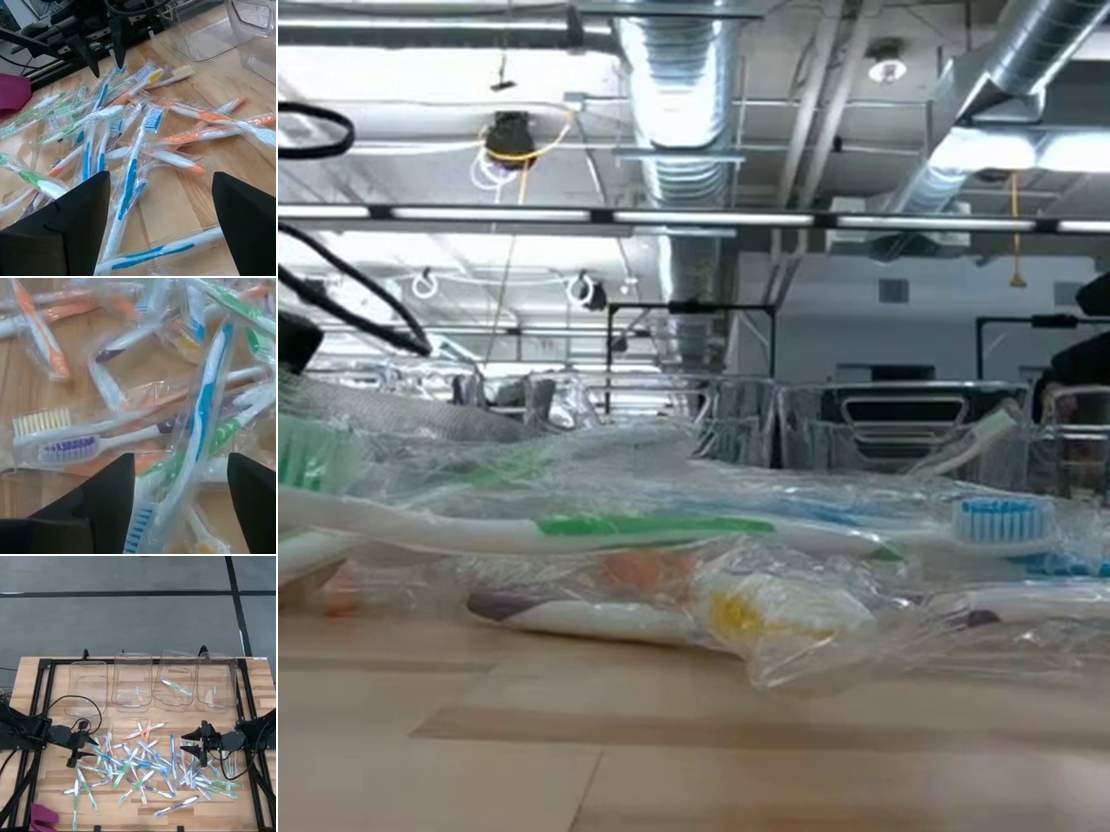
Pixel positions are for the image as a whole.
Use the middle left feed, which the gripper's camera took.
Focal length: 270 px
fingertips → the blue-striped toothbrush at column 197, row 423 (inches) ... 1.4
